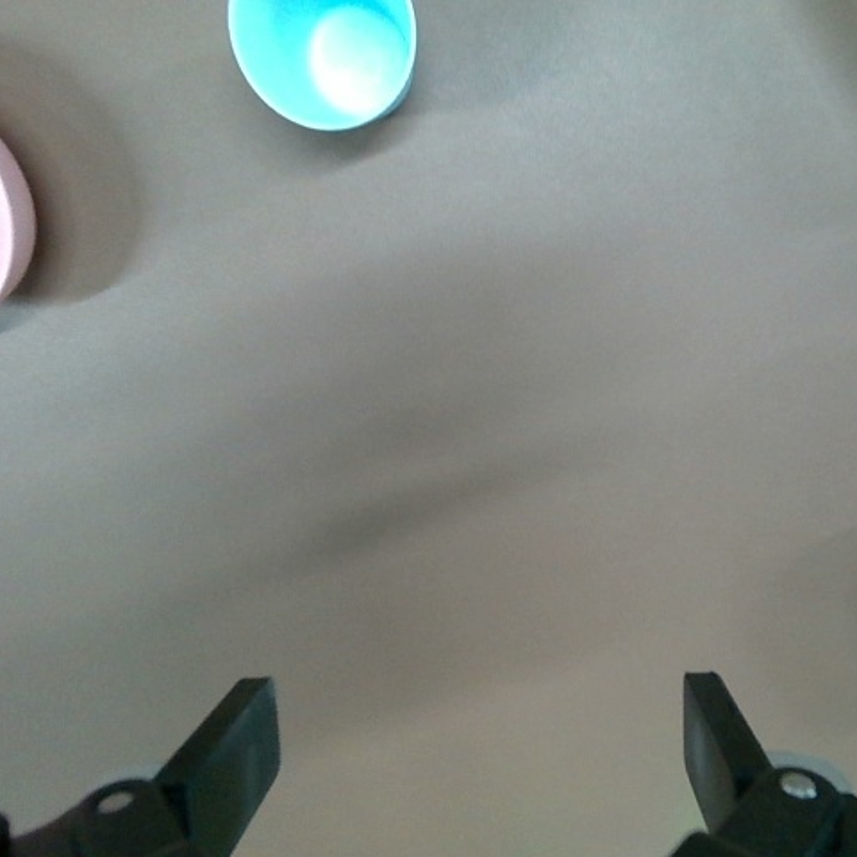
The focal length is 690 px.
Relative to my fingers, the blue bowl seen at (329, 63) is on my left.
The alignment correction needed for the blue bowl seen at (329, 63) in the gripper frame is 0.090 metres left and 0.226 metres up.
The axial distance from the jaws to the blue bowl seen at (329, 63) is 0.218 metres.
